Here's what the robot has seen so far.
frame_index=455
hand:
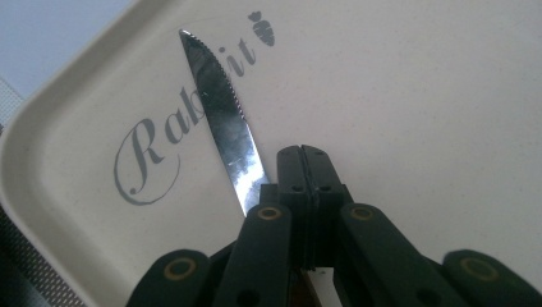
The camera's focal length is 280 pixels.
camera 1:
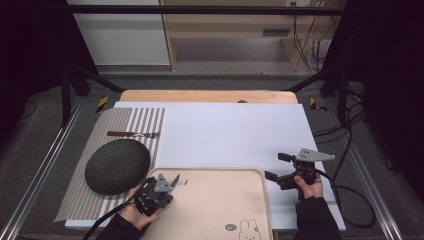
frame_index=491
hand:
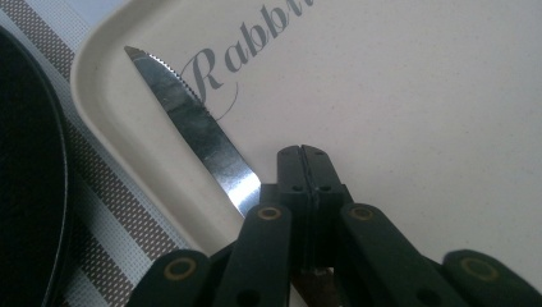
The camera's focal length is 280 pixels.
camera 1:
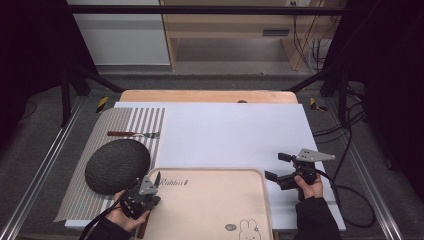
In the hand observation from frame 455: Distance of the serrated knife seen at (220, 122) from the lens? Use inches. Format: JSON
{"value_in": 4.8}
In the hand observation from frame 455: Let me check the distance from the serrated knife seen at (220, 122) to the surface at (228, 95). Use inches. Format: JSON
{"value_in": 0.5}
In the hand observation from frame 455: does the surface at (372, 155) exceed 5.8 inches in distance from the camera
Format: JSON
{"value": false}
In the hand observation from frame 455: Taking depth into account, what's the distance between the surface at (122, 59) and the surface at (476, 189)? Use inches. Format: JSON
{"value_in": 6.4}
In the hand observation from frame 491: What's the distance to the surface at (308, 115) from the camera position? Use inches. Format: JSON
{"value_in": 4.7}
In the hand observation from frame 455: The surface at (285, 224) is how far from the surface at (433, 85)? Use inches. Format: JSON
{"value_in": 3.9}
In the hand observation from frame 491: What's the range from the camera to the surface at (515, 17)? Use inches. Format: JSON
{"value_in": 4.9}
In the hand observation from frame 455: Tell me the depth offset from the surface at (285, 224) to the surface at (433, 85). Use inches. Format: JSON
{"value_in": 2.1}
